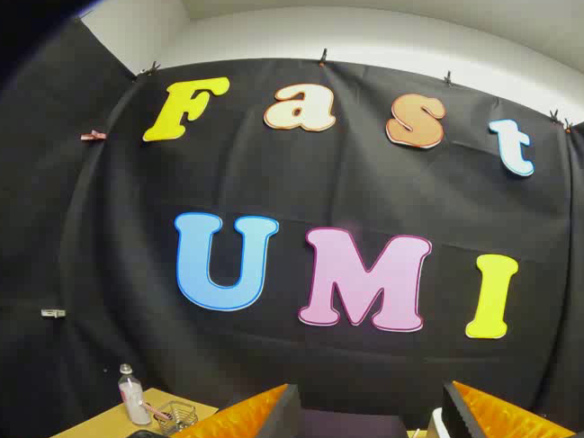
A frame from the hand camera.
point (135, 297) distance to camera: 0.862 m
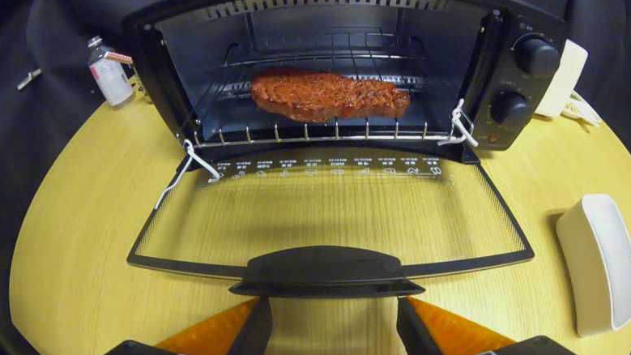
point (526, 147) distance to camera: 0.255 m
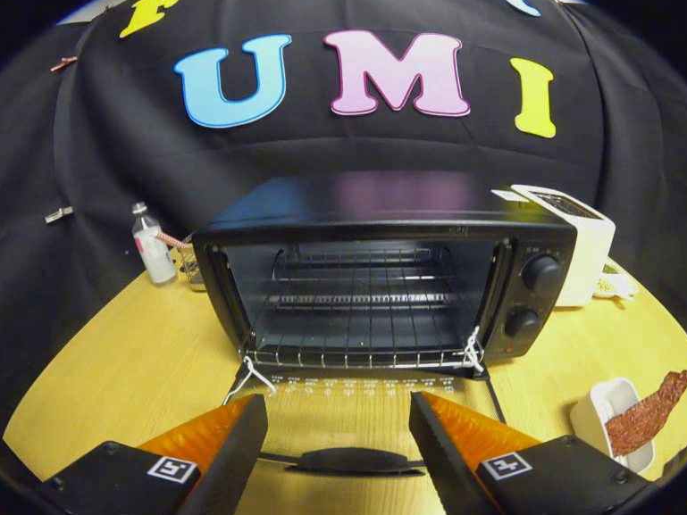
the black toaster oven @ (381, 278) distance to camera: 0.397 m
